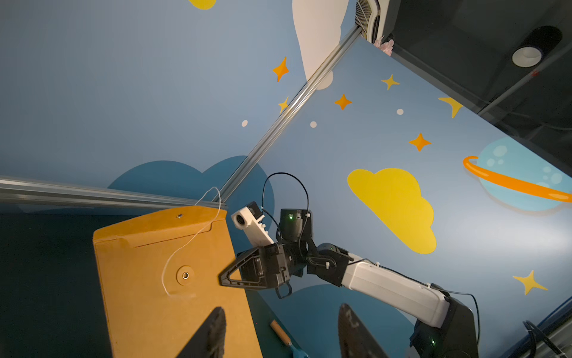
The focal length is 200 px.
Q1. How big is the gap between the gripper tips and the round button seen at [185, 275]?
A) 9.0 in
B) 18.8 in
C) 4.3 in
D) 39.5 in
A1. A

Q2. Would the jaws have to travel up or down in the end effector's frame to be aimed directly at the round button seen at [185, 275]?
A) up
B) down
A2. B

